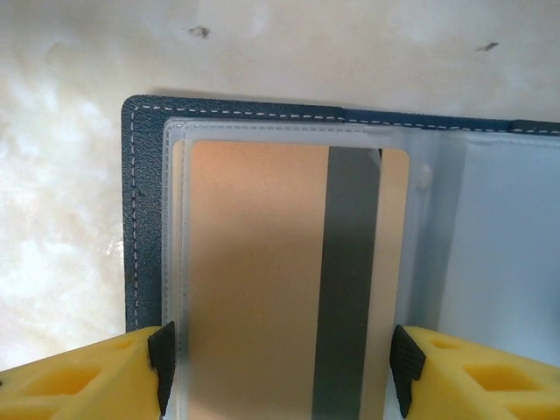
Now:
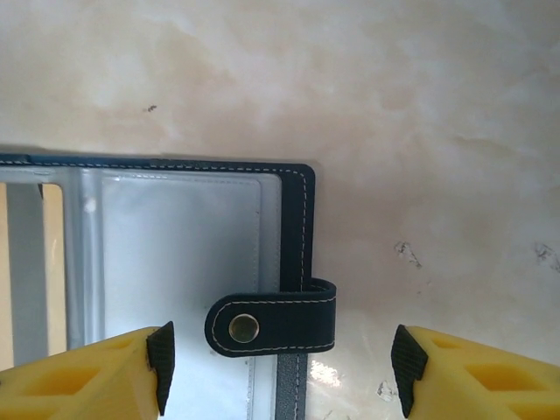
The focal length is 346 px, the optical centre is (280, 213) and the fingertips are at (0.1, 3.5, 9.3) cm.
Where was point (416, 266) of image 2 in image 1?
out of view
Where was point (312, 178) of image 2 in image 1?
out of view
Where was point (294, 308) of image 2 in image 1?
out of view
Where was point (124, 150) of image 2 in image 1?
[445, 104]
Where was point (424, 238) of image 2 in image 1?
out of view
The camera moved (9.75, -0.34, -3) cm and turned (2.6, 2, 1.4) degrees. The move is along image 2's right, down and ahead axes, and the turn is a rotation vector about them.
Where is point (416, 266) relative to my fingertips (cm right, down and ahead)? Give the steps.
In image 1: out of view, so can't triangulate
Depth ≈ 12.7 cm
Right of the camera = (x - centre x) · depth / focal length = (416 - 280) · 12.7 / 346 = 5.0 cm
Down from the camera = (y - centre y) · depth / focal length = (266 - 213) · 12.7 / 346 = 1.9 cm
From the fingertips = (right, down, depth) - fingertips = (5.0, 1.9, 12.7) - (0.1, 3.5, 9.3) = (4.9, -1.6, 3.4) cm
Would the fingertips close on that exact spot? no
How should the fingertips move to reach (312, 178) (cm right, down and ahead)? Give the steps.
In image 1: out of view, so can't triangulate
Depth ≈ 12.3 cm
Right of the camera = (x - centre x) · depth / focal length = (312 - 280) · 12.3 / 346 = 1.1 cm
Down from the camera = (y - centre y) · depth / focal length = (178 - 213) · 12.3 / 346 = -1.2 cm
From the fingertips = (right, down, depth) - fingertips = (1.1, -1.2, 12.3) - (0.1, 3.5, 9.3) = (1.0, -4.7, 3.0) cm
Would the fingertips close on that exact spot? no
